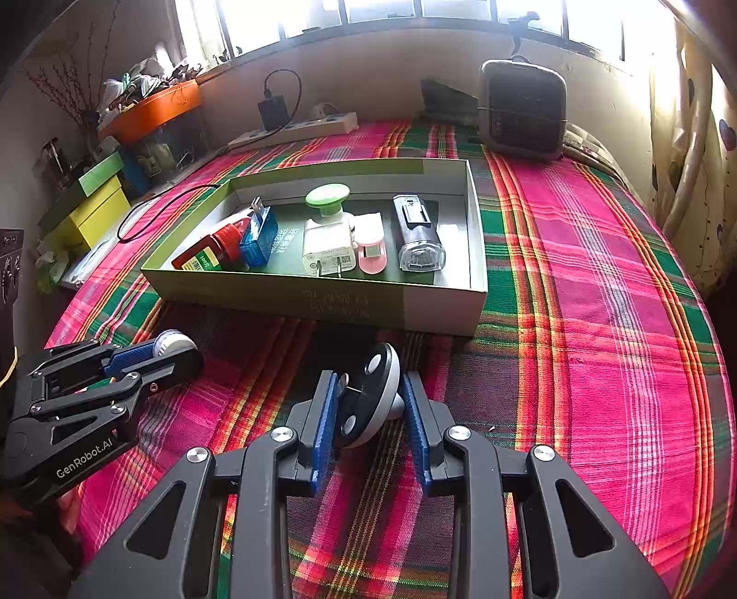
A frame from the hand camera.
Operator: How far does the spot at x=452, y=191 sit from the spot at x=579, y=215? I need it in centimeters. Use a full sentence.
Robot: The actual distance between the spot at x=579, y=215 and the spot at x=452, y=191 is close to 13.1 centimeters.
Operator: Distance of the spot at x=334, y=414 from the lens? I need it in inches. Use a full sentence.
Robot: The camera is separated from the spot at x=334, y=414 by 4.0 inches.
